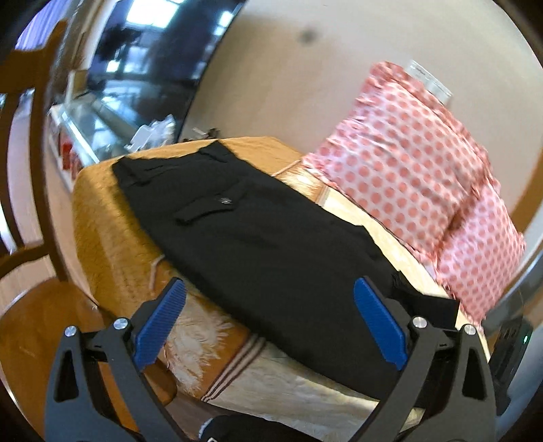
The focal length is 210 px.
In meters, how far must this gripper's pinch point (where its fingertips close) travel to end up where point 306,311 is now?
0.066

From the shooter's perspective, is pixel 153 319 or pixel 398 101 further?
pixel 398 101

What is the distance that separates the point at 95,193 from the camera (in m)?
0.163

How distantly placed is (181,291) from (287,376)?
11.5cm

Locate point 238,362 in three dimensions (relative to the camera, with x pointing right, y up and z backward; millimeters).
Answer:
(-29, -124, -152)

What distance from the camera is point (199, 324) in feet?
0.504

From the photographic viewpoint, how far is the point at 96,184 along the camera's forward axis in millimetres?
165

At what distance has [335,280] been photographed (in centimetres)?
22.7

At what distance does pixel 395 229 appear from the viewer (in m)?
0.502

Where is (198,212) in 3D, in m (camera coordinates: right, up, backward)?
(-0.065, 0.009, -0.179)

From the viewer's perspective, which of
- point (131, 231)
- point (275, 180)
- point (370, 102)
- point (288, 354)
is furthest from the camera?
point (370, 102)

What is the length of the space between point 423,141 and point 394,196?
188 mm

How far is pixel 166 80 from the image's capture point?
0.570 m

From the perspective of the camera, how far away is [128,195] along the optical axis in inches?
6.08

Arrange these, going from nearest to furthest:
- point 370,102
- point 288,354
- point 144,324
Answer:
point 144,324, point 288,354, point 370,102

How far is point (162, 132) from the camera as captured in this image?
23.14 inches

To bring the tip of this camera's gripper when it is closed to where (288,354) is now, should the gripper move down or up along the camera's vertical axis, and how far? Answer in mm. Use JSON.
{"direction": "down", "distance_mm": 63}

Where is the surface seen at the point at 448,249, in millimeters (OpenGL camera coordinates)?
(588, -89, -498)

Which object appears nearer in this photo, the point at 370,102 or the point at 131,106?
the point at 370,102

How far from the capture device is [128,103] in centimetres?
66.4

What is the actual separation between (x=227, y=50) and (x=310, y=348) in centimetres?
93.0

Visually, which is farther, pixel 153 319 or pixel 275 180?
pixel 275 180

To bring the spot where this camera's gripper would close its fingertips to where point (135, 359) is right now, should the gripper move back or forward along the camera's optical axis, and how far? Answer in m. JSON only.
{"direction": "back", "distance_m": 0.082}

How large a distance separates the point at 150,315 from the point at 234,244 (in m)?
0.112

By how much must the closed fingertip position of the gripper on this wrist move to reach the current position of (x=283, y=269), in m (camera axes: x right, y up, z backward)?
(0.012, -0.010, -0.065)

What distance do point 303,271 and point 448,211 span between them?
1.846ft

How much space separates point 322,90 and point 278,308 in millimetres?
671
